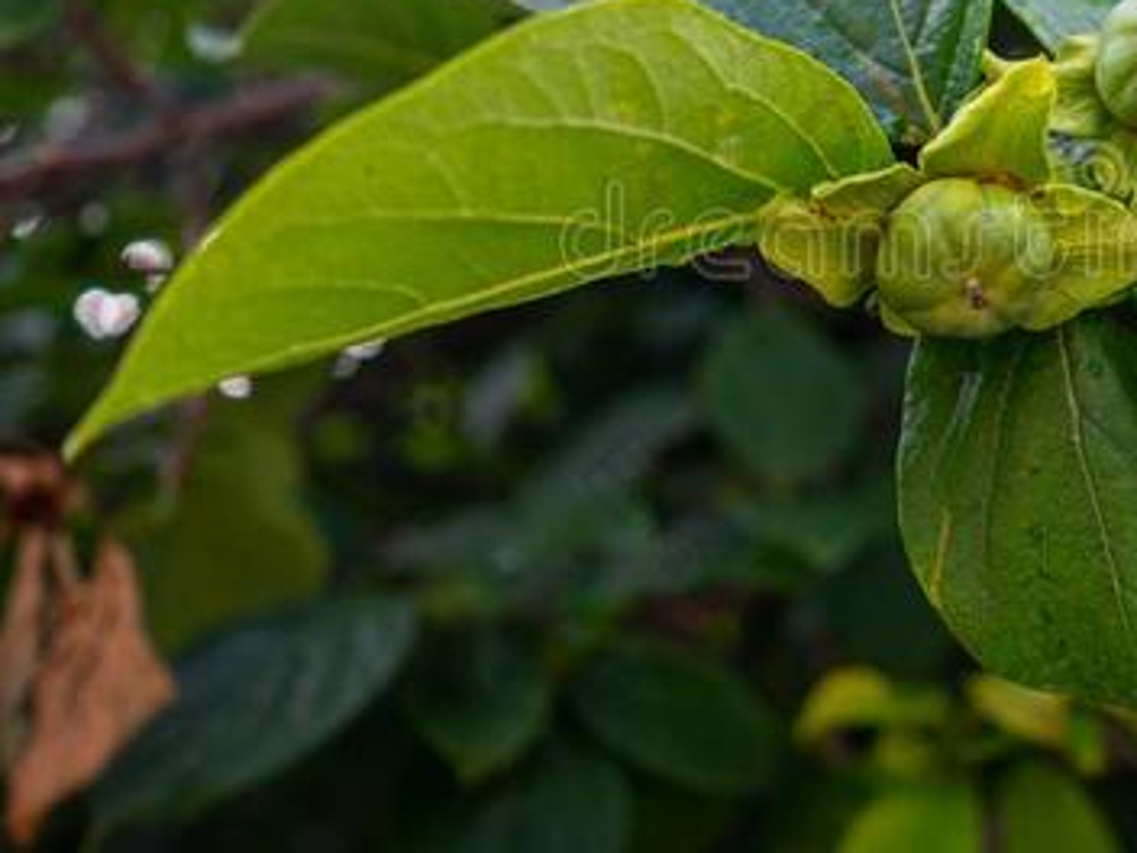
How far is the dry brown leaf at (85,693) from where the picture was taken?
Roughly 68.6 centimeters.

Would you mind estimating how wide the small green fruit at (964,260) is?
That'd be about 2.4 centimeters.

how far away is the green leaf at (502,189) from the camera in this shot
It's 40.6 centimeters away.

